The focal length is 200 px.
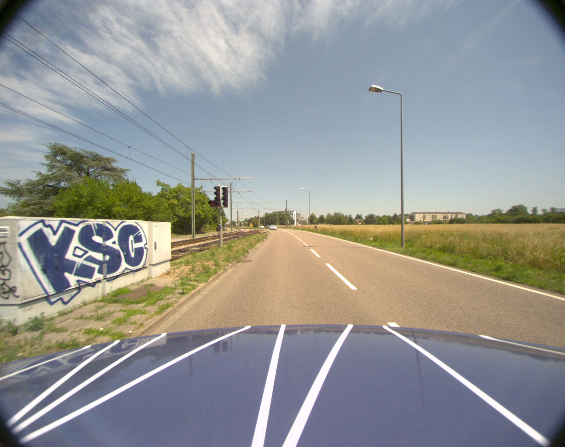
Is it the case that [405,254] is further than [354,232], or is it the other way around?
[354,232]

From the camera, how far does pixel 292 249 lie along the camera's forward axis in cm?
1305

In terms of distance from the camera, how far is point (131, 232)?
4.34 meters

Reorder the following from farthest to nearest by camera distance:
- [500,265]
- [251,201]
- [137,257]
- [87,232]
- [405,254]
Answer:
[251,201] > [405,254] > [500,265] > [137,257] > [87,232]

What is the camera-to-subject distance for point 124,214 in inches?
813

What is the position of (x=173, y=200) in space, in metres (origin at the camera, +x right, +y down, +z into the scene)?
(-19.98, -4.58, 36.00)

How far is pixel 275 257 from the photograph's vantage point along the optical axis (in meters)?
10.0

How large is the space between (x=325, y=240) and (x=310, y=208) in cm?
2242

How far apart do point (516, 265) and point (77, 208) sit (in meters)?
30.7

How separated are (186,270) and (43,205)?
38.3 metres

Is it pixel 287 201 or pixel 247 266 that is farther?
pixel 287 201

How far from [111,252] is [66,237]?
858 millimetres

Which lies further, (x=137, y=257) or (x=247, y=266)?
(x=247, y=266)

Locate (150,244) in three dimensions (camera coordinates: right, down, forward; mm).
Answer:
(-3330, 458, 4973)

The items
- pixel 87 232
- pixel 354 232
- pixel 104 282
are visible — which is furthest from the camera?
pixel 354 232

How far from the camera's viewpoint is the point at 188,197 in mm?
38173

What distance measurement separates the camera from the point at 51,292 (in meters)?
2.85

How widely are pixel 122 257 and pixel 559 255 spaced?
1149cm

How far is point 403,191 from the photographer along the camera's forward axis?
1042 cm

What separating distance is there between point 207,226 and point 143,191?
32207 mm

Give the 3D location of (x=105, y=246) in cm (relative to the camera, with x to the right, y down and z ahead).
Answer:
(-333, 38, 372)

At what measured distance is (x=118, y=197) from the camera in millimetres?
22132

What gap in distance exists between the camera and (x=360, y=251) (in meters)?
11.1
